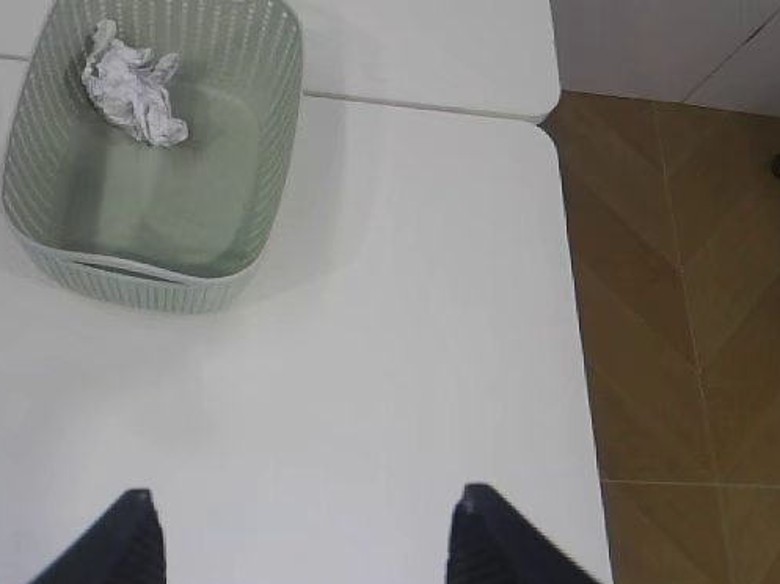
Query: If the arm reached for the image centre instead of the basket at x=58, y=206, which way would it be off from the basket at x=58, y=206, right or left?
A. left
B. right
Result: B. right
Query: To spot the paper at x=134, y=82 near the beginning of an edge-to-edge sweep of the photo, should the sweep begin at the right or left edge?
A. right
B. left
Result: B. left
